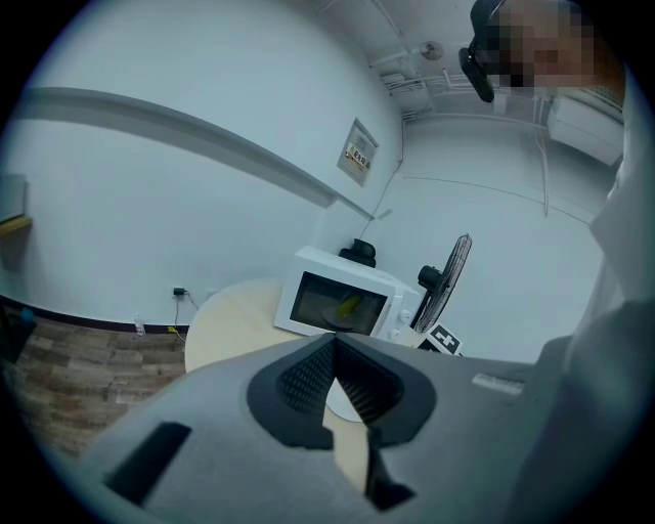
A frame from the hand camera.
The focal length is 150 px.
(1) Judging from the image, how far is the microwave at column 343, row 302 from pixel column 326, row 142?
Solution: 48.5 inches
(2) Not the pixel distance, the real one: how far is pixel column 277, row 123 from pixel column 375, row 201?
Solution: 51.4 inches
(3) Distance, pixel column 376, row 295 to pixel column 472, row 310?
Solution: 44.7 inches
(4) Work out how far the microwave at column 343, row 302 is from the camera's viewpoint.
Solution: 17.9 inches
